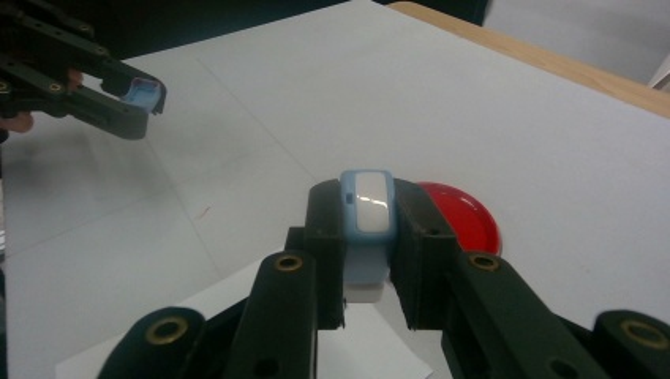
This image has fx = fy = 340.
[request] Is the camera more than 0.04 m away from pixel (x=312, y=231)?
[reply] Yes
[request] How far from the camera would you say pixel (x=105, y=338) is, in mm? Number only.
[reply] 181
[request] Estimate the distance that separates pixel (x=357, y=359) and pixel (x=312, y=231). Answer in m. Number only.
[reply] 0.124
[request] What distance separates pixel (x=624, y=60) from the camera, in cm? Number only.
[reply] 128.5
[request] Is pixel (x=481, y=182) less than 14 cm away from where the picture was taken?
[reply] No
